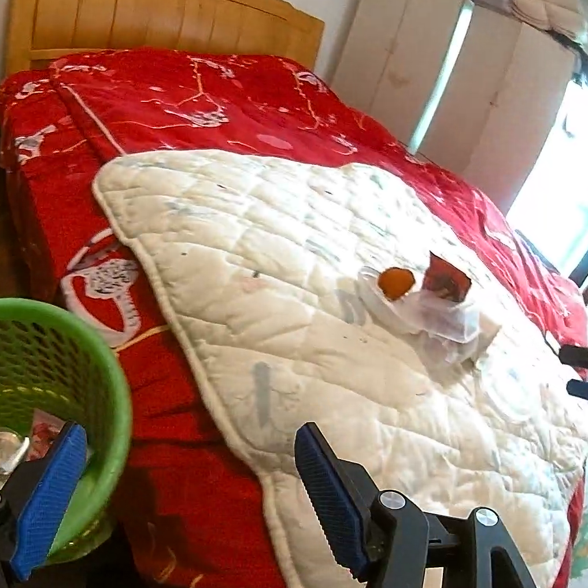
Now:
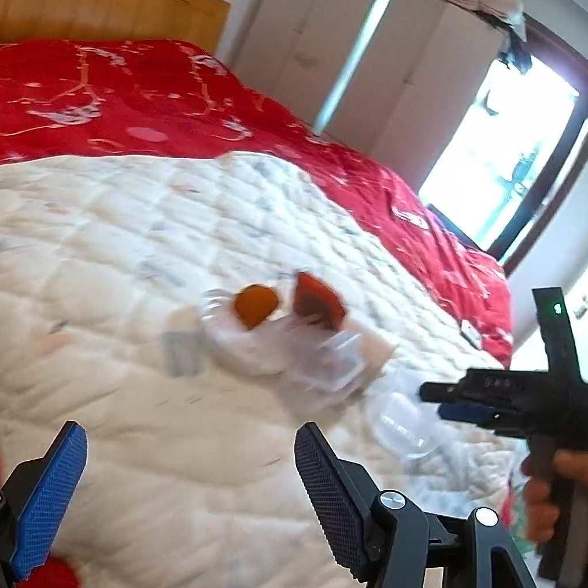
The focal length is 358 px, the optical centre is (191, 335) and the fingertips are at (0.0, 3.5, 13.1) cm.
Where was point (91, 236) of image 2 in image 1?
[262, 214]
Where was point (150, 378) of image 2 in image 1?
[332, 319]
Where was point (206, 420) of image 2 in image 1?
[374, 357]
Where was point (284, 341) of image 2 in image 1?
[422, 307]
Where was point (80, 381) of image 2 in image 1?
[280, 315]
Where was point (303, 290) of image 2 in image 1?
[434, 270]
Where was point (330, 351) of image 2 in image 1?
[460, 313]
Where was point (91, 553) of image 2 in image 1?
[279, 460]
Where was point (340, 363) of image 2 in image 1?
[466, 326]
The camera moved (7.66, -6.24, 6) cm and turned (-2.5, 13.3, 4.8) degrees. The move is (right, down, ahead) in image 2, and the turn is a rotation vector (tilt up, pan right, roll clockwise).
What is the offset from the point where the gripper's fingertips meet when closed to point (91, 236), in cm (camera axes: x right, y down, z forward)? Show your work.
Match in image 1: (262, 214)
Lens distortion: too large to triangulate
Depth ~ 33.4 cm
Right of the camera ~ -9.8 cm
Down from the camera ~ -9.8 cm
Offset = (right, down, depth) - fingertips = (-9.8, -9.8, 33.4) - (0.0, 3.5, 13.1) = (-9.8, -13.3, 20.3) cm
Between the fingers? no
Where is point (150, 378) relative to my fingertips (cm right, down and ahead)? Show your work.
Match in image 1: (332, 319)
Lens distortion: too large to triangulate
Depth ~ 24.4 cm
Right of the camera = (x - centre x) * depth / focal length = (150 - 191) * 24.4 / 358 = -2.8 cm
Down from the camera = (y - centre y) * depth / focal length = (378 - 335) * 24.4 / 358 = 2.9 cm
Offset = (right, down, depth) - fingertips = (-2.8, 2.9, 24.4) - (0.0, 3.5, 13.1) = (-2.8, -0.6, 11.3) cm
Between the fingers? no
